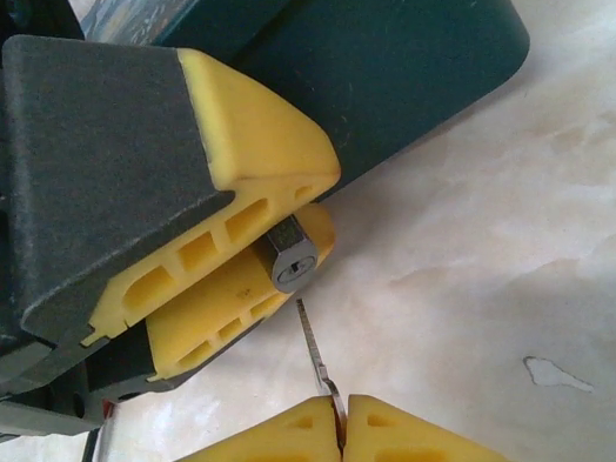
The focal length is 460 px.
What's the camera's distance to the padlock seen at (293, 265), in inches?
Maybe 4.6 inches.
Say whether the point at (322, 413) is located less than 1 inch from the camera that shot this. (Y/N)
N.
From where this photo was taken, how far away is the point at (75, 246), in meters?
0.074 meters, roughly.
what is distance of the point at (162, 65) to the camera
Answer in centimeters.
9.3 centimeters or so.
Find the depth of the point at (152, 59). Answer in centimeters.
Roughly 9.3 centimeters from the viewpoint.
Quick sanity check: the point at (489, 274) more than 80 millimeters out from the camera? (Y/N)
Y.
